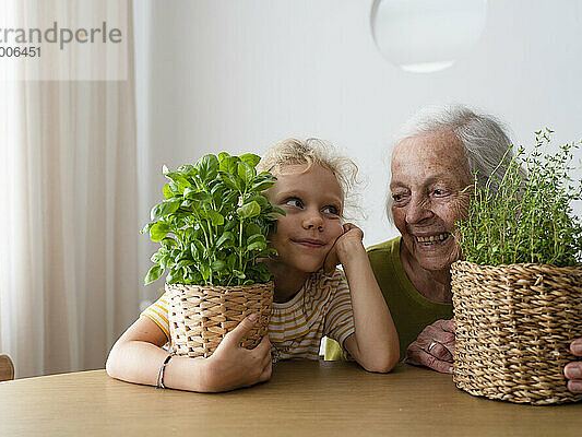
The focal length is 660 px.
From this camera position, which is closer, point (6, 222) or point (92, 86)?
point (6, 222)

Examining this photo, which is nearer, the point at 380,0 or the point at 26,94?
the point at 26,94

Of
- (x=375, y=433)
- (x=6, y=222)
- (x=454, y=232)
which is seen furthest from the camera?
(x=6, y=222)

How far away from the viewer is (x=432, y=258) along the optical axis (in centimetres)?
142

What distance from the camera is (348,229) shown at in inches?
49.3

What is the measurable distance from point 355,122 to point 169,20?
3.34 feet

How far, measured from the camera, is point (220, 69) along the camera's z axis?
119 inches

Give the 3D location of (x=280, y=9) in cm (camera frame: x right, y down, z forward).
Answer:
(-5, -93, 294)

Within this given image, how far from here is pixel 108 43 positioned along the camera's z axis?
2.73 m

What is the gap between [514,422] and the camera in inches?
31.1

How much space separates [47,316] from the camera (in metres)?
2.39

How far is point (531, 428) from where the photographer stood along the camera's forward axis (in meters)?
0.76

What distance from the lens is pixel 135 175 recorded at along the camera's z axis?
2.85 meters

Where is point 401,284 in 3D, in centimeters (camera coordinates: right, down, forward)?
(25, 15, 152)

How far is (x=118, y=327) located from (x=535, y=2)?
2129 mm

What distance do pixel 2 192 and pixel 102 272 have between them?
0.59 m

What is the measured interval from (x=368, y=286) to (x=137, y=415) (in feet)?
1.59

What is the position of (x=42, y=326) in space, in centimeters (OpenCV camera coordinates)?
(-87, 38, 232)

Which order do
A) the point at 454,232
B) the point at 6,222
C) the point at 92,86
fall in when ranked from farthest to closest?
the point at 92,86 > the point at 6,222 > the point at 454,232

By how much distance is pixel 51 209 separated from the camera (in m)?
2.42

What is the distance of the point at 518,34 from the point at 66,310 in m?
2.04

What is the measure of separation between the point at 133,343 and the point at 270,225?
291 millimetres

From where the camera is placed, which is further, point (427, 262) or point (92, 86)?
point (92, 86)
